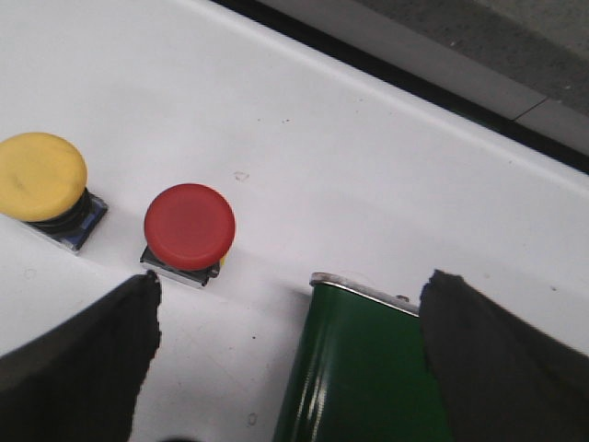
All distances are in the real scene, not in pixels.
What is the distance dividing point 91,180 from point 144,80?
7.3 cm

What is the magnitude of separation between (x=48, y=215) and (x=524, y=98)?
1.017 feet

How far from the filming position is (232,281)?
265mm

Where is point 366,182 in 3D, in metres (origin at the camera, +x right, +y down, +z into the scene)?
(0.049, -0.012, 0.311)

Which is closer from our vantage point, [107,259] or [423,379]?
[423,379]

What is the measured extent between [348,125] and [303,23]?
0.275 ft

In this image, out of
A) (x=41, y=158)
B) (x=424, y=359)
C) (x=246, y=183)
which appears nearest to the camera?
(x=41, y=158)

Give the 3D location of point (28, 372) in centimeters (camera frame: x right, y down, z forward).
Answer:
(-3.9, 2.5, 6.7)

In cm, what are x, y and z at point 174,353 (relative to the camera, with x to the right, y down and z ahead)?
(-6.5, 8.2, 24.5)

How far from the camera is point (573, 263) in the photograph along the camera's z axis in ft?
1.107

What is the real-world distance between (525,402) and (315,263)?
0.694 feet

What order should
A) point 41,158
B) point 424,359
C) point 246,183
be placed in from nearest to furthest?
point 41,158 → point 424,359 → point 246,183

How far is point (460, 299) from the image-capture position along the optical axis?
0.321ft

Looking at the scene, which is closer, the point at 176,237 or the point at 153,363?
the point at 176,237

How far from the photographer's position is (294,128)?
0.309 m

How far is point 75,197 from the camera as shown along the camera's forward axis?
18.8 centimetres

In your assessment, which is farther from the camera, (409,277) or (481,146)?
(481,146)

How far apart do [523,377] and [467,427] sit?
23 millimetres

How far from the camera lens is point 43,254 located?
0.243 m

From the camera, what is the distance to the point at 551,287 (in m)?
0.325

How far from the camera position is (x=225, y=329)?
256mm

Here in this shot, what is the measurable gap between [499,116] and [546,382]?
1.077 feet

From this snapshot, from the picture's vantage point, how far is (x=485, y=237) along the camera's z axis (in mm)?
323
